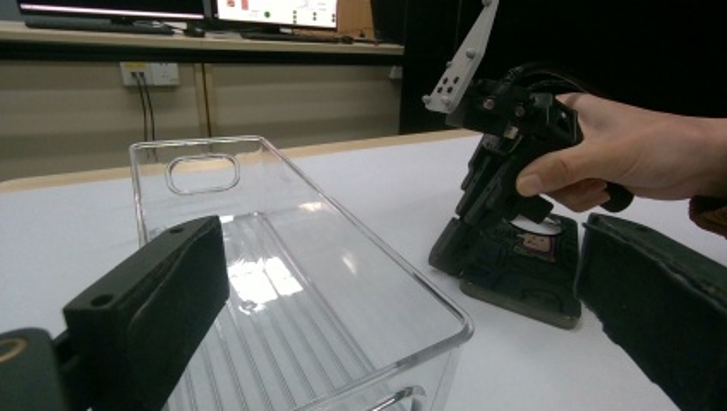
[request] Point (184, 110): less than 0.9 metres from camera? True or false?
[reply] False.
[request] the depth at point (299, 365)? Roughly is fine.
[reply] In this image, the depth of point (299, 365) is roughly 0.20 metres.
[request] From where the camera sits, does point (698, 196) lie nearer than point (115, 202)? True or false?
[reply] True.
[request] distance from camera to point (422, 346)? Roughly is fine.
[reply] The range from the camera to point (422, 346) is 0.16 metres.
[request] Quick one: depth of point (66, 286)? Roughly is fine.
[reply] In camera coordinates, point (66, 286) has a depth of 0.24 metres.
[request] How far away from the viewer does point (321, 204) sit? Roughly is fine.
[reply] By my estimate, point (321, 204) is 0.23 metres from the camera.
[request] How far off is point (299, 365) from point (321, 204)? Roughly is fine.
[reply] The real-world distance between point (321, 204) and point (299, 365) is approximately 0.09 metres.
